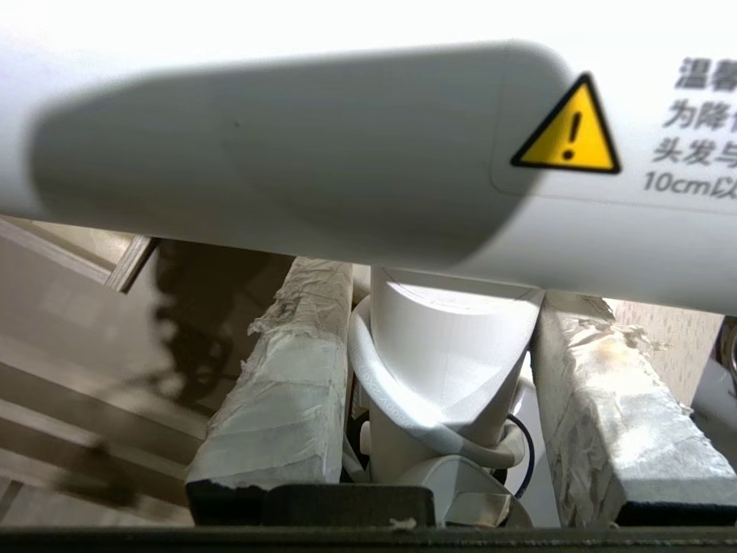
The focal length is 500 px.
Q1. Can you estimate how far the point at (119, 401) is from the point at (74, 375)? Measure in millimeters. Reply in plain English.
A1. I'd say 64 millimeters.

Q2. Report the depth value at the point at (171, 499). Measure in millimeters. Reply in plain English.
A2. 558 millimeters, roughly.

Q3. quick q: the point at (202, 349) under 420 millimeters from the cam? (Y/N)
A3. N.

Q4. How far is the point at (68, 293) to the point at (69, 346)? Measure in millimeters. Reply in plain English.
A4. ~68 millimeters

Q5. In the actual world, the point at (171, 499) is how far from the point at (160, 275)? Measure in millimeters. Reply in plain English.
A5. It comes to 284 millimeters.

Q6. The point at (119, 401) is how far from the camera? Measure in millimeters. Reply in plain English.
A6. 668 millimeters from the camera.

